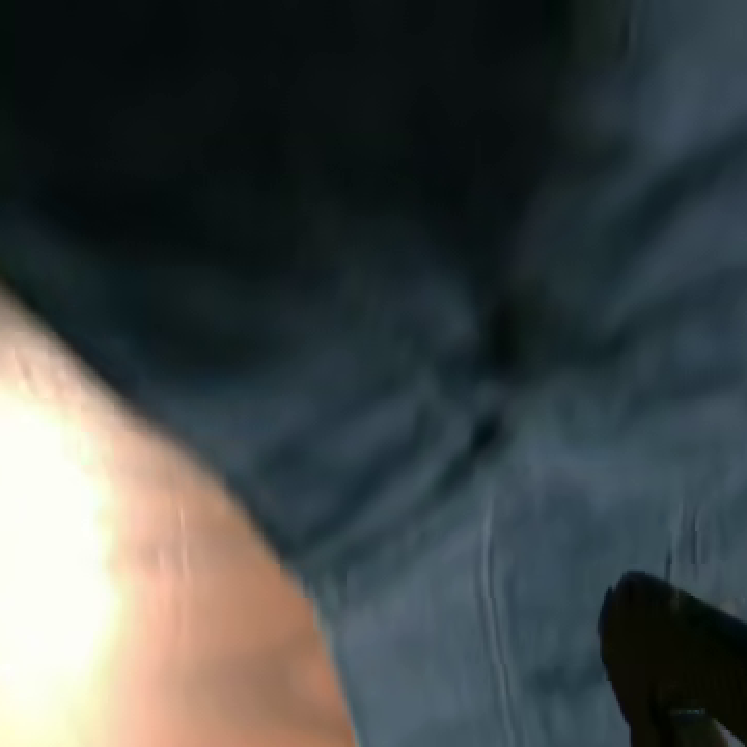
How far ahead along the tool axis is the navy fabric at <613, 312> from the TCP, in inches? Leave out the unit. 2.6
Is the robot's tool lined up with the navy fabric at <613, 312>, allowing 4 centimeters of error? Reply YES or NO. NO
